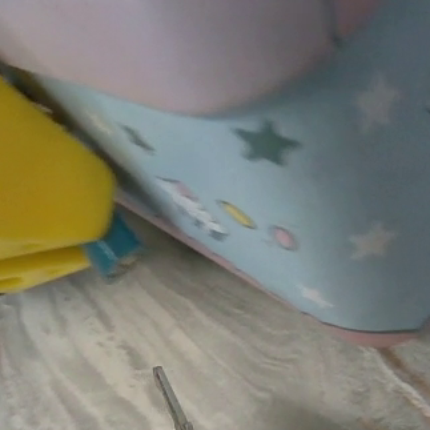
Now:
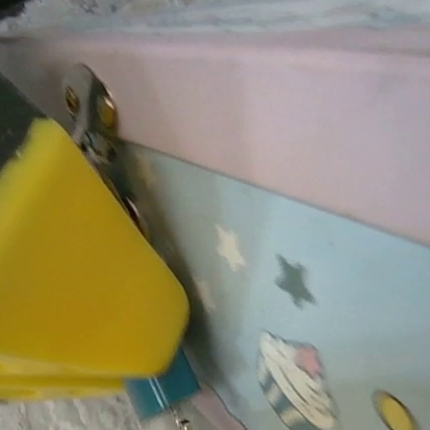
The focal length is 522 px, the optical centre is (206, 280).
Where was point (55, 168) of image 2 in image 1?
moved
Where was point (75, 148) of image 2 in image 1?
moved
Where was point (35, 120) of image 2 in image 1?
moved
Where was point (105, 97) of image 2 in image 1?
moved
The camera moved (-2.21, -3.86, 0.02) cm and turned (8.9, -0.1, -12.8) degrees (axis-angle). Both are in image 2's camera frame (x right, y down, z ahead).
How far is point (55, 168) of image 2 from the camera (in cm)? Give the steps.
Same point in image 1: it moved, so can't triangulate
Estimated depth ≈ 7.2 cm
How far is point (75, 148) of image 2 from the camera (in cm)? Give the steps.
Same point in image 1: it moved, so can't triangulate
Estimated depth ≈ 7.4 cm
